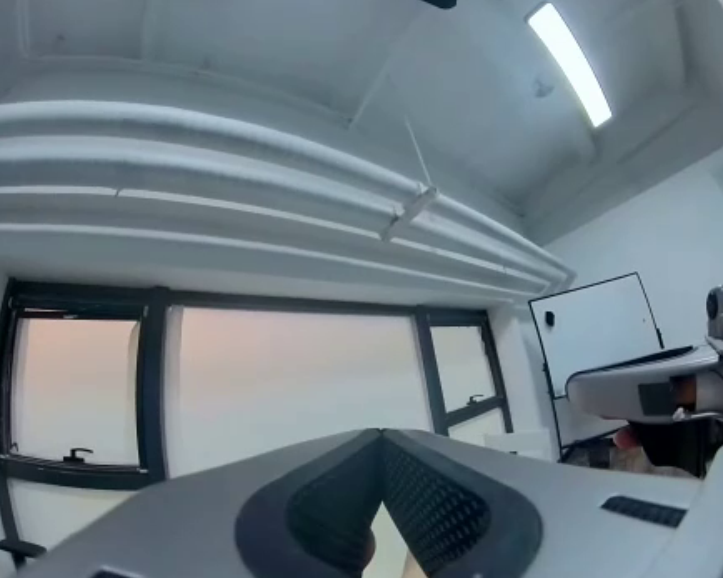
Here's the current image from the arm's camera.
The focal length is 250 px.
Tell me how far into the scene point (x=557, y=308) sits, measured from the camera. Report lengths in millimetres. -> Roughly 1763 millimetres.
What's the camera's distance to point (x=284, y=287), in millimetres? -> It's roughly 1255 millimetres from the lens.
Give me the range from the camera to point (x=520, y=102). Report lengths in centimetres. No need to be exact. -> 159 centimetres from the camera.
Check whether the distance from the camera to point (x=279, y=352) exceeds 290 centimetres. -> no
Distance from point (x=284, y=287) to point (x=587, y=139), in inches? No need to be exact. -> It comes to 126 inches.
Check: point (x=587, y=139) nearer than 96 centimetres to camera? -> no
